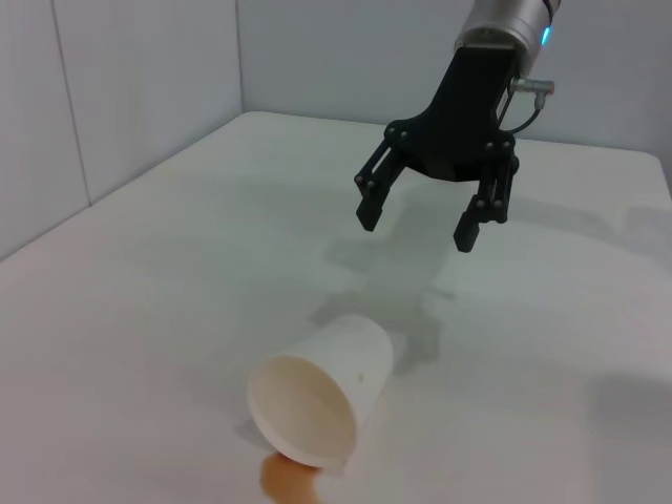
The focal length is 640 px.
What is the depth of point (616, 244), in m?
0.622
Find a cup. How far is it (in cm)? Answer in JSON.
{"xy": [320, 387], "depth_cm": 35.4}
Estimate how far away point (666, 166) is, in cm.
85.4
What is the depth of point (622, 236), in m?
0.636
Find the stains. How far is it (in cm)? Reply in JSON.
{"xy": [289, 482], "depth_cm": 36.1}
